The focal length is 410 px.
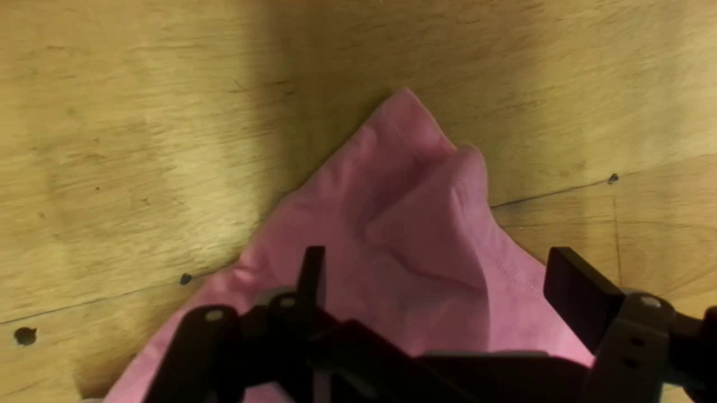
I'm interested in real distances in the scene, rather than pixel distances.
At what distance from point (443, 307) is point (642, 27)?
0.530ft

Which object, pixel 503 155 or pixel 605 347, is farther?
pixel 503 155

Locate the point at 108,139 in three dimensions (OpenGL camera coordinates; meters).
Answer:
(-0.109, 0.028, -0.178)

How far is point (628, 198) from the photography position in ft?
0.688

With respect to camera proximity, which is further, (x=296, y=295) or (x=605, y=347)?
(x=296, y=295)

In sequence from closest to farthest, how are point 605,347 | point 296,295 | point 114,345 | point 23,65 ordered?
point 605,347 → point 296,295 → point 23,65 → point 114,345

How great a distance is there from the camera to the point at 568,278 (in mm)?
142

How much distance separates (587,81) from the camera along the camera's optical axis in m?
0.195

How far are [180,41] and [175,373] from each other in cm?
14.0

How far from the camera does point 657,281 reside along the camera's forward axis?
22.1cm

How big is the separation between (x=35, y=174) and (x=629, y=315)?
226 mm

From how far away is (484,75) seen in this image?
19.0cm

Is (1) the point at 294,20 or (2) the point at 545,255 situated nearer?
(1) the point at 294,20

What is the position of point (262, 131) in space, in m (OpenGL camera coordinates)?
(-0.044, 0.033, -0.184)

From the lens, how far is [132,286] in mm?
192

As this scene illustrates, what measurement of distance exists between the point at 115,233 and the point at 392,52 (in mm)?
149

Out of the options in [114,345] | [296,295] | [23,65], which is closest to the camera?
[296,295]

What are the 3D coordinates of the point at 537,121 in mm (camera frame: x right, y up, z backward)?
(85, 40, -197)

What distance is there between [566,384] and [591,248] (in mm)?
149

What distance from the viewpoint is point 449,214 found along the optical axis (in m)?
0.189

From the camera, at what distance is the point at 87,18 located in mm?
168

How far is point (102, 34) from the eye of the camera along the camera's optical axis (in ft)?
0.556

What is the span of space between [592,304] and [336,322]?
84mm
